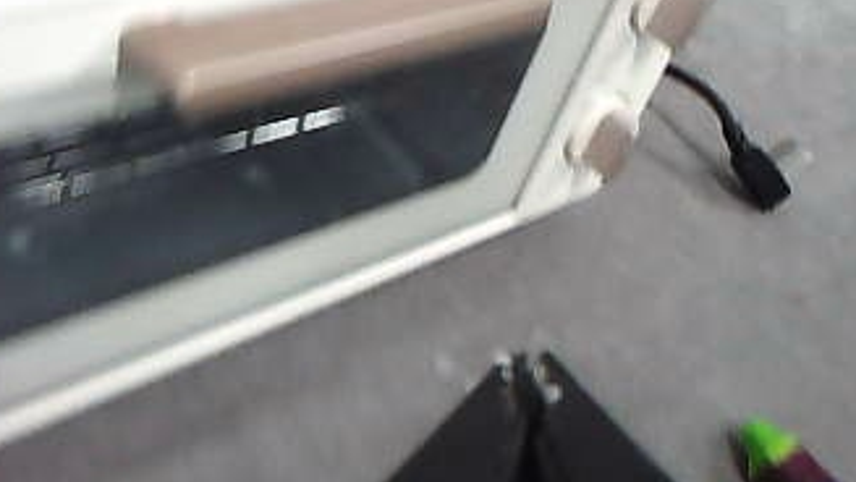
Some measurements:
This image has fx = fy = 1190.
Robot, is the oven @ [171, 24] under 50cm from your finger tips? Yes.
